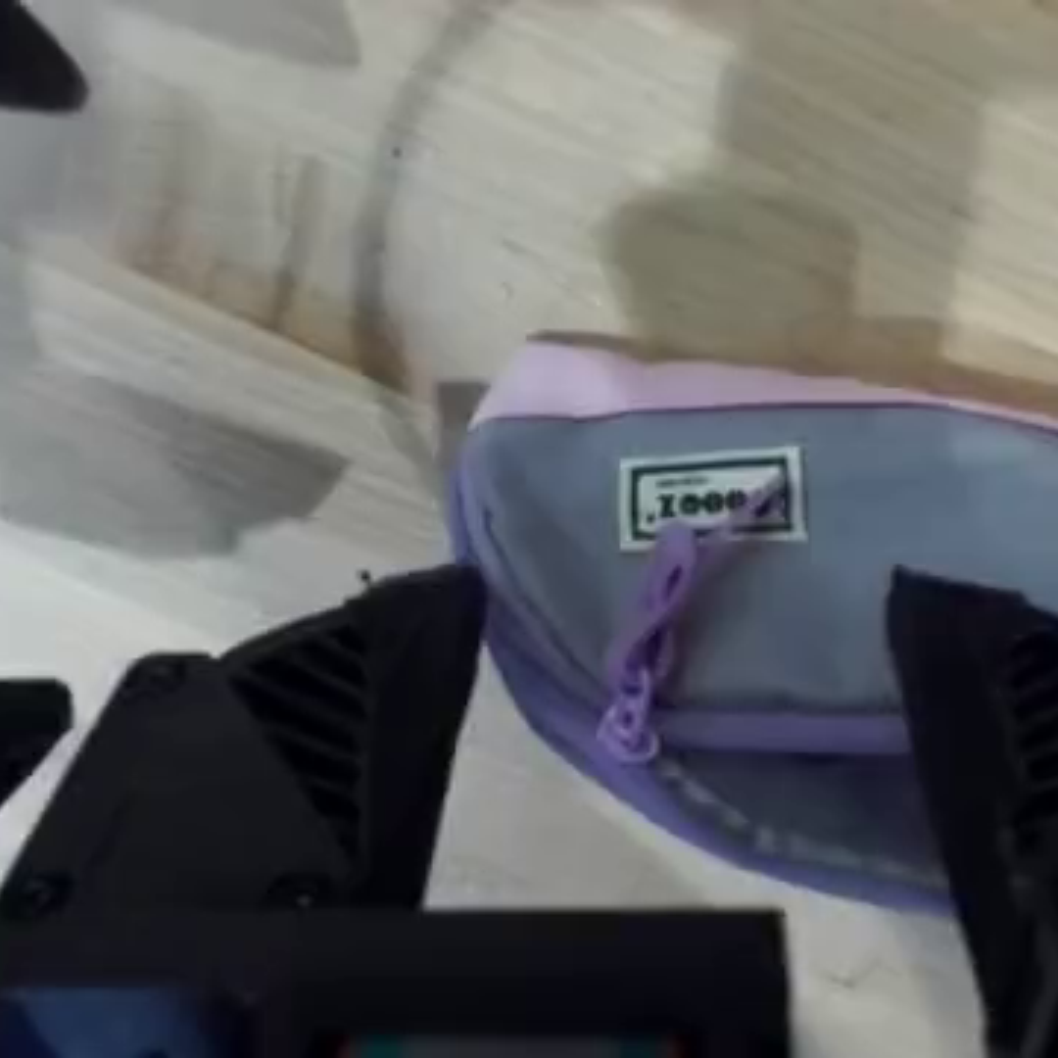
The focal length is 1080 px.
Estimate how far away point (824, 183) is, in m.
0.254
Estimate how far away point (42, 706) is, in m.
0.176
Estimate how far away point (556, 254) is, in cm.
26.3
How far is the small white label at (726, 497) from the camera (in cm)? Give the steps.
Actual size: about 3.8 cm
Endpoints: (620, 503), (799, 493)
Size in the image = sqrt((799 - 620)^2 + (503 - 493)^2) = 179 px
Distance = focal length * actual size / size in the image = 1080 * 3.8 / 179 = 22.9 cm
